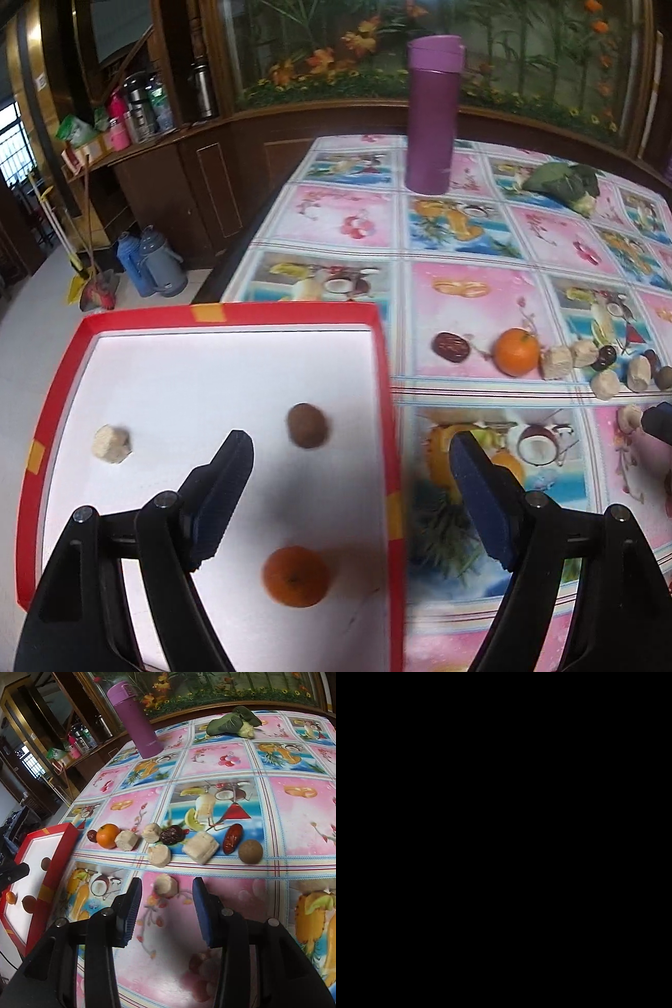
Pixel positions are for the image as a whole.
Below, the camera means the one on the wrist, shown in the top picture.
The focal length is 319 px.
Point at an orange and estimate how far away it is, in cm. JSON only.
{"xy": [296, 575], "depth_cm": 11.6}
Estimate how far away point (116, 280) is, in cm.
154.0
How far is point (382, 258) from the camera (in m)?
0.30
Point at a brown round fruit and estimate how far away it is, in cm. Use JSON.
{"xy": [307, 425], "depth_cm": 17.2}
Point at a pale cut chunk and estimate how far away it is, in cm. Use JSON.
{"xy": [112, 444], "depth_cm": 15.8}
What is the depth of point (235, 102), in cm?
98.1
